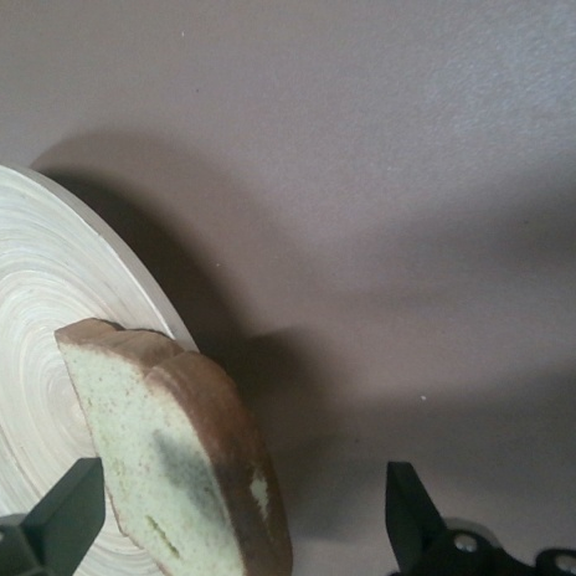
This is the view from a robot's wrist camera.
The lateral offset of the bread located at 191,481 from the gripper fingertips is 21 millimeters to the left.
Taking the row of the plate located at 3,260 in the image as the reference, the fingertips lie below it.
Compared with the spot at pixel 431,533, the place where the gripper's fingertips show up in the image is higher.
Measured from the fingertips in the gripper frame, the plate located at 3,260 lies 144 millimeters to the left, 70 millimeters up and 114 millimeters forward.
